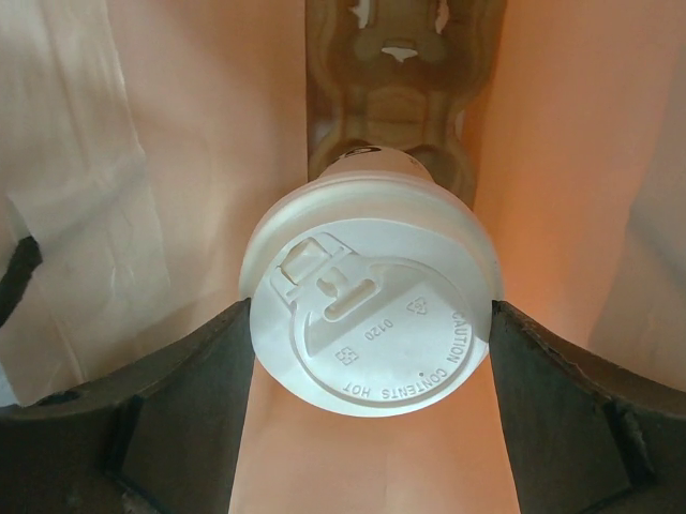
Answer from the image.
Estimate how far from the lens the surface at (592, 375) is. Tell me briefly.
8.1 cm.

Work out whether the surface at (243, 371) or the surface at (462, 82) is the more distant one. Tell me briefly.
The surface at (462, 82) is further.

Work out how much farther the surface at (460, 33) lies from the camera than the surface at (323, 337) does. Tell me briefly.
Looks like 6.4 cm.

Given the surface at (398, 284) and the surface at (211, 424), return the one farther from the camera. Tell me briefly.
The surface at (398, 284) is further.

